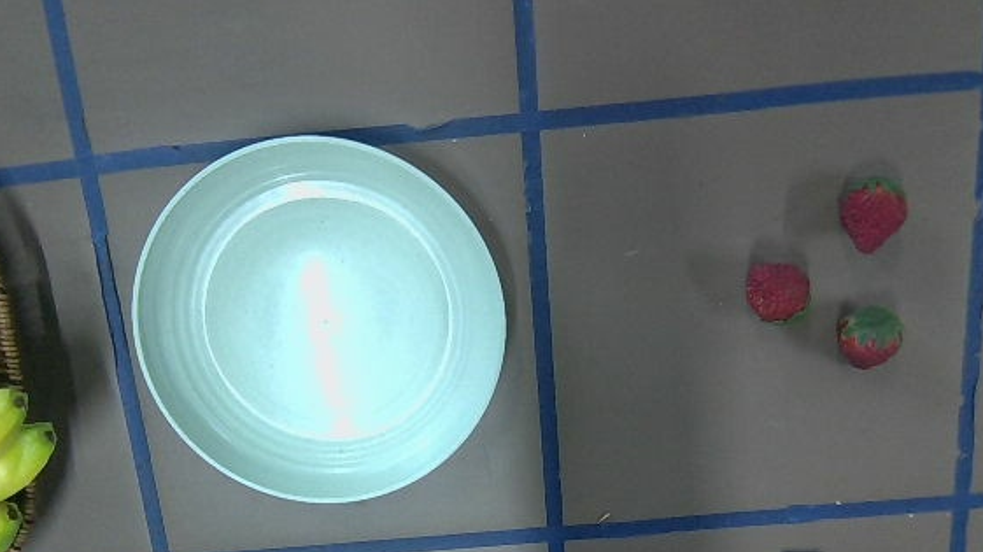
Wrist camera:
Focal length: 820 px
<question>Is the plate's width under 490mm?
1. No
2. Yes</question>
<answer>2</answer>
<question>Please give distance of the plate at (321,314) from the strawberry at (873,204).
1. 291mm
2. 174mm</question>
<answer>1</answer>
